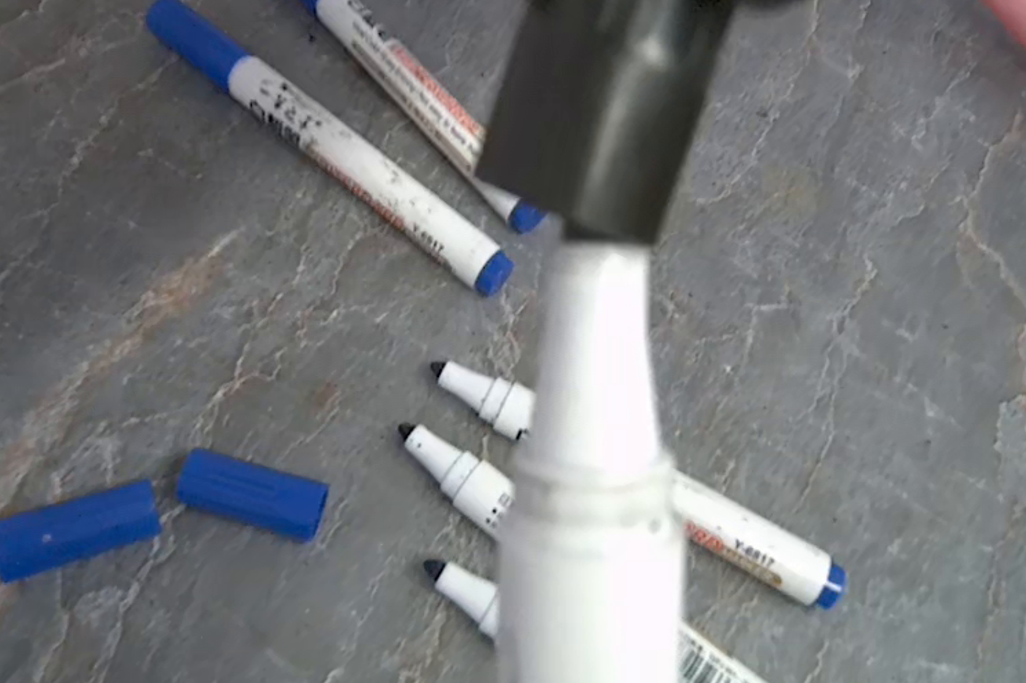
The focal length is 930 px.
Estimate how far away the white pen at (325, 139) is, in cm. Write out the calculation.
Actual size ~ 13.7 cm
Edge pixels: (154, 4), (503, 280)
Size in pixels = sqrt((503 - 154)**2 + (280 - 4)**2) = 445 px
Distance = focal length * actual size / size in pixels = 930 * 13.7 / 445 = 28.6 cm
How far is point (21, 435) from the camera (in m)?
0.229
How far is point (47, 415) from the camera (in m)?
0.233
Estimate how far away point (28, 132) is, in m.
0.270
